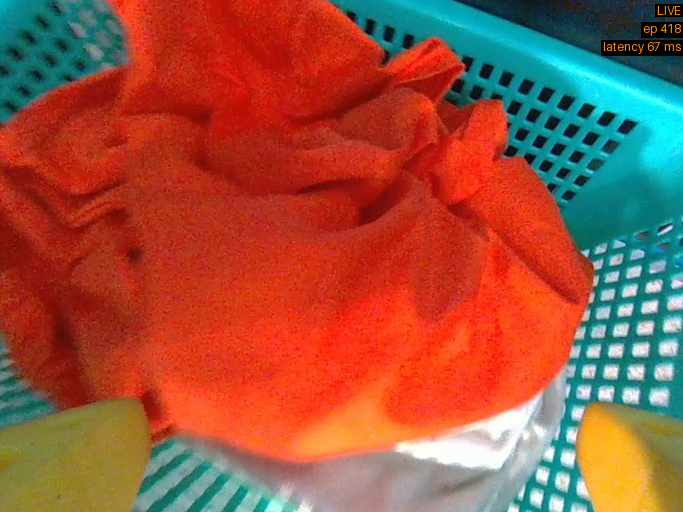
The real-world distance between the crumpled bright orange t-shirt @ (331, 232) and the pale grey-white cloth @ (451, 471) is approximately 12.9 centimeters.
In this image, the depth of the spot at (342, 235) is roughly 15.5 centimeters.
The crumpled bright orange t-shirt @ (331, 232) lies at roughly 15.8 centimeters from the camera.
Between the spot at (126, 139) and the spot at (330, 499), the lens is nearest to the spot at (330, 499).
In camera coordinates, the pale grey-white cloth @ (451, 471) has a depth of 20.9 centimeters.
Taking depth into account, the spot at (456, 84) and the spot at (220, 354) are 18.6 centimeters apart.
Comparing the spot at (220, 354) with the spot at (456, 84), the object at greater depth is the spot at (456, 84).
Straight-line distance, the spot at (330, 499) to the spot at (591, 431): 13.5 centimeters.
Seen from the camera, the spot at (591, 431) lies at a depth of 8.7 centimeters.
